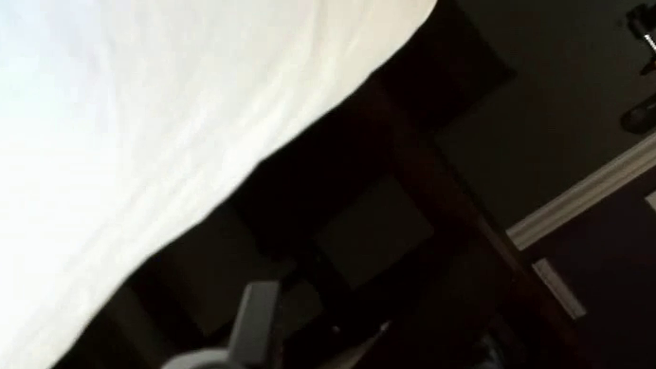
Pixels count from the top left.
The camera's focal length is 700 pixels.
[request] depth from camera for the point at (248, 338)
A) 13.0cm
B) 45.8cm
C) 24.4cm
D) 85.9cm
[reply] A
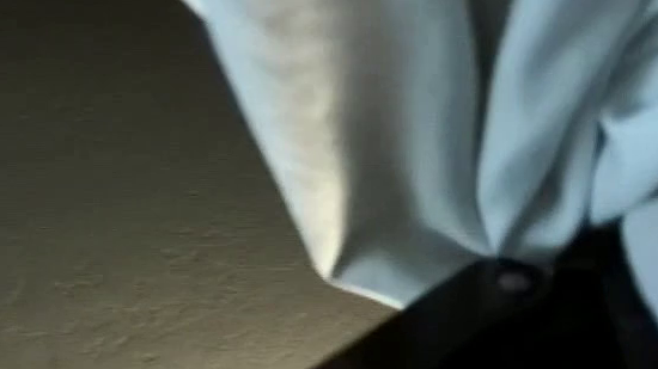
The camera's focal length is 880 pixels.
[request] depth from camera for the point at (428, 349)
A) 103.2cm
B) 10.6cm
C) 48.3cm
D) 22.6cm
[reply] B
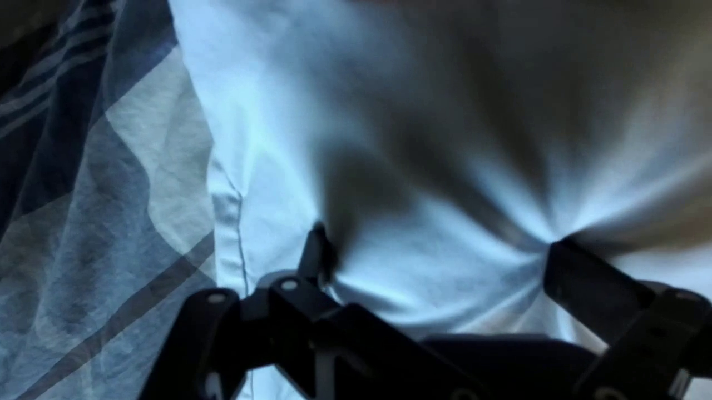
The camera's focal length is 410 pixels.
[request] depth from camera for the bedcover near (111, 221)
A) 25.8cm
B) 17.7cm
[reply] B
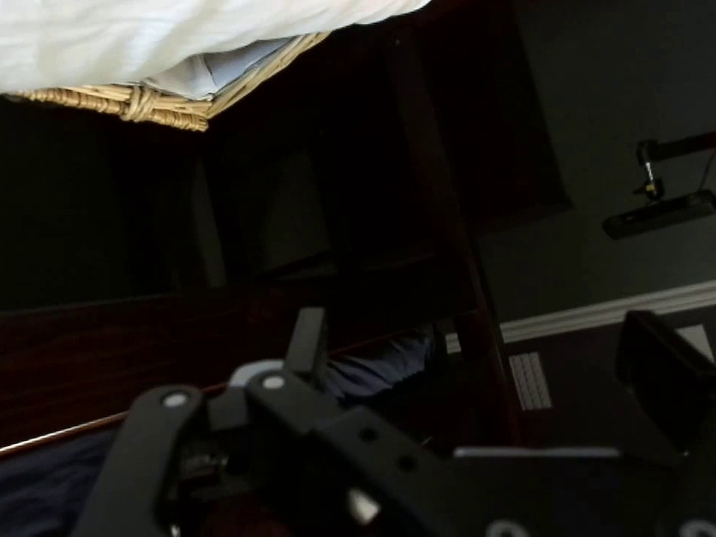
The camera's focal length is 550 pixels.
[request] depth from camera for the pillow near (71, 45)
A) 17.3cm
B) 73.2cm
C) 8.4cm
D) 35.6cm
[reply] D
